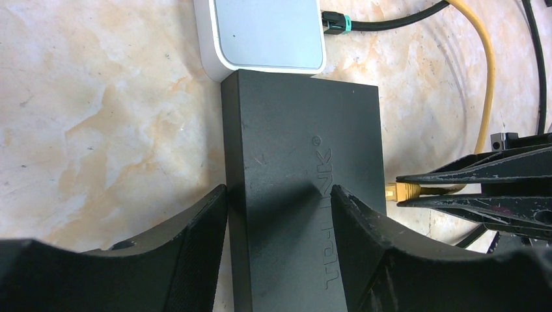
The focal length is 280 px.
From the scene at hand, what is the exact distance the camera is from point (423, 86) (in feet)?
0.847

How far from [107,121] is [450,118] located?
0.964 feet

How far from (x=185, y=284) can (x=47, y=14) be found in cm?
12.5

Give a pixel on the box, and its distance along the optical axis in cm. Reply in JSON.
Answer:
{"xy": [293, 149], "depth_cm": 14.8}

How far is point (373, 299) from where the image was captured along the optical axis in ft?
0.273

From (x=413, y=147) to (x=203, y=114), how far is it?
18.4 cm

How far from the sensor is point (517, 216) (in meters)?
0.168

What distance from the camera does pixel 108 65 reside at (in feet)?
0.419

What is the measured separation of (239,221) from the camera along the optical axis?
0.454ft

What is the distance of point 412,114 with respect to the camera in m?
0.247

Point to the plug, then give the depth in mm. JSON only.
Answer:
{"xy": [404, 191], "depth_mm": 195}

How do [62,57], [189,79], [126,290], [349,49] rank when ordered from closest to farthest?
[126,290], [62,57], [189,79], [349,49]

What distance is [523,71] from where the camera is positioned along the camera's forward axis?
0.384 m

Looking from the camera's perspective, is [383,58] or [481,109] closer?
[383,58]

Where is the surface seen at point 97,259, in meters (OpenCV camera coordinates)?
(-0.029, 0.016, 0.044)

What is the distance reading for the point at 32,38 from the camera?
0.114 metres

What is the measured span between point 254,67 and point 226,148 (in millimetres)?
44

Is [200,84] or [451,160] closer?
[200,84]

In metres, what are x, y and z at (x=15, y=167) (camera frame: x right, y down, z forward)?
(-0.104, 0.004, 0.109)
